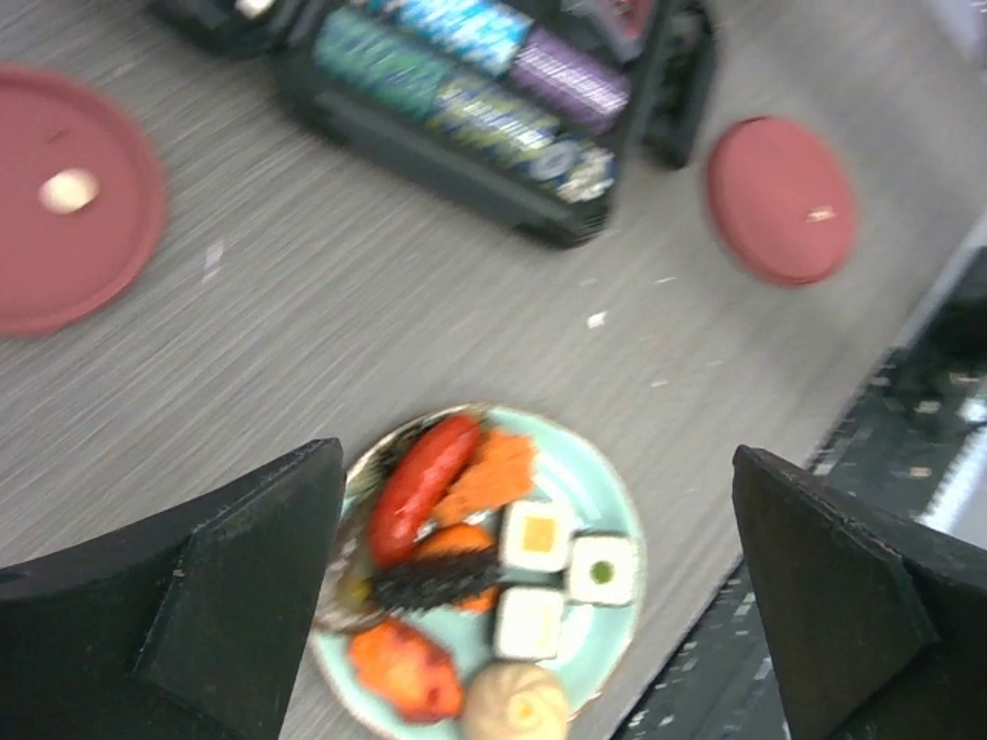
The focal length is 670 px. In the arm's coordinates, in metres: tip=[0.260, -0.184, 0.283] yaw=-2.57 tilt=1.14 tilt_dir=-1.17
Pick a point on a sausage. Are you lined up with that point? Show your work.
Sausage: at (435, 458)
Spot straight below the gripper: (396, 501)
Offset right in the picture: about 0.020 m
Offset up in the picture: about 0.023 m
Picture right, in the arm's axes = (cos(yaw), sin(yaw)) = (cos(-2.57), sin(-2.57)) = (-0.841, -0.541)
Picture up, in the arm's axes = (-sin(yaw), cos(yaw)) = (0.541, -0.841)
Move = offset right * picture right + offset up * picture up = 0.020 * (-0.841, -0.541) + 0.023 * (0.541, -0.841) = (-0.004, -0.030) m
Goal = tip + move = (0.260, -0.184) + (-0.004, -0.030) = (0.256, -0.214) m
Distance to move = sqrt((-0.004)^2 + (-0.030)^2) = 0.030 m
Lined up (within 0.02 m)? 0.030 >= 0.02, so no
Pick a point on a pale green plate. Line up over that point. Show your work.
Pale green plate: at (577, 478)
Spot straight below the gripper: (396, 501)
Offset right in the picture: about 0.114 m
Offset up in the picture: about 0.017 m
Picture right, in the arm's axes = (cos(yaw), sin(yaw)) = (cos(-2.57), sin(-2.57)) = (-0.841, -0.541)
Picture up, in the arm's axes = (-sin(yaw), cos(yaw)) = (0.541, -0.841)
Move = offset right * picture right + offset up * picture up = 0.114 * (-0.841, -0.541) + 0.017 * (0.541, -0.841) = (-0.087, -0.076) m
Goal = tip + move = (0.260, -0.184) + (-0.087, -0.076) = (0.173, -0.260) m
Distance to move = sqrt((-0.087)^2 + (-0.076)^2) = 0.116 m
Lined up to begin with (within 0.02 m)? 0.116 >= 0.02, so no
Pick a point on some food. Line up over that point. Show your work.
Food: at (517, 705)
Spot straight below the gripper: (396, 501)
Offset right in the picture: about 0.068 m
Offset up in the picture: about -0.107 m
Picture right, in the arm's axes = (cos(yaw), sin(yaw)) = (cos(-2.57), sin(-2.57)) = (-0.841, -0.541)
Picture up, in the arm's axes = (-sin(yaw), cos(yaw)) = (0.541, -0.841)
Move = offset right * picture right + offset up * picture up = 0.068 * (-0.841, -0.541) + (-0.107) * (0.541, -0.841) = (-0.115, 0.053) m
Goal = tip + move = (0.260, -0.184) + (-0.115, 0.053) = (0.145, -0.131) m
Distance to move = sqrt((-0.115)^2 + 0.053^2) = 0.127 m
Lined up to begin with (within 0.02 m)? 0.127 >= 0.02, so no
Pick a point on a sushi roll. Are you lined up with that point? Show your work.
Sushi roll: at (603, 554)
Spot straight below the gripper: (396, 501)
Offset right in the picture: about 0.124 m
Offset up in the picture: about -0.030 m
Picture right, in the arm's axes = (cos(yaw), sin(yaw)) = (cos(-2.57), sin(-2.57)) = (-0.841, -0.541)
Picture up, in the arm's axes = (-sin(yaw), cos(yaw)) = (0.541, -0.841)
Move = offset right * picture right + offset up * picture up = 0.124 * (-0.841, -0.541) + (-0.030) * (0.541, -0.841) = (-0.121, -0.042) m
Goal = tip + move = (0.260, -0.184) + (-0.121, -0.042) = (0.139, -0.226) m
Distance to move = sqrt((-0.121)^2 + (-0.042)^2) = 0.128 m
Lined up (within 0.02 m)? 0.128 >= 0.02, so no
